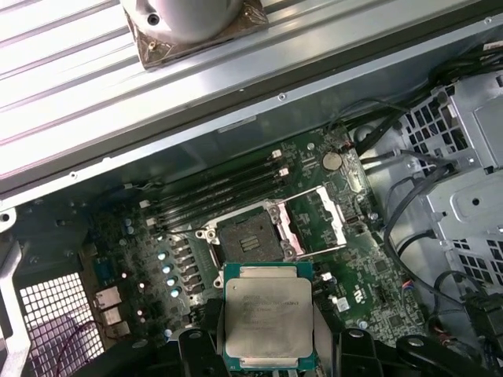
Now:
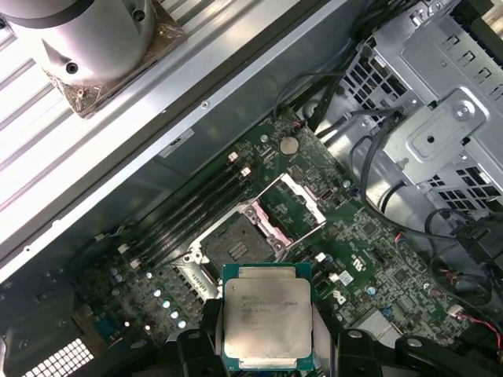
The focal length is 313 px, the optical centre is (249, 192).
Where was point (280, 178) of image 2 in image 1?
[315, 189]
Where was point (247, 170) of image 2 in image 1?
[286, 171]
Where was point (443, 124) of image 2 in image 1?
[493, 192]
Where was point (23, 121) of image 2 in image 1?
[90, 54]
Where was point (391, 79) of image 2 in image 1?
[456, 132]
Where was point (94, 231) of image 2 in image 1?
[125, 178]
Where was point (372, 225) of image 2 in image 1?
[385, 264]
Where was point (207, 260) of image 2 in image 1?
[218, 242]
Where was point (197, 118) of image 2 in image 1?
[270, 107]
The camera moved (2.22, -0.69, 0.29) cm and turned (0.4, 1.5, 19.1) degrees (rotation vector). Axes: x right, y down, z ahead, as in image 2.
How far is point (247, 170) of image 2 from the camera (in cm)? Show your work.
Match in image 1: (286, 171)
Lens distortion: small
With the camera's turn undone = (286, 171) rotated by (-0.4, -1.5, -19.1) degrees = (269, 164)
Parallax in x = 269 - 247 = 22 px
Pixels from centre = 269 - 249 = 20 px
Depth = (focal length * move right - pixels from centre * move ahead) / parallax = (313 * 2.22 - 20 * 0.29) / 22 = (694.86 - 5.8) / 22 = 689.06 / 22 = 31.3 cm
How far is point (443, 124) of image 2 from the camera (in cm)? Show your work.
Match in image 1: (493, 192)
Lens distortion: small
With the camera's turn undone = (493, 192) rotated by (-0.4, -1.5, -19.1) degrees = (467, 117)
Parallax in x = 467 - 443 = 24 px
Pixels from centre = 467 - 249 = 218 px
Depth = (focal length * move right - pixels from centre * move ahead) / parallax = (313 * 2.22 - 218 * 0.29) / 24 = (694.86 - 63.22) / 24 = 631.64 / 24 = 26.3 cm
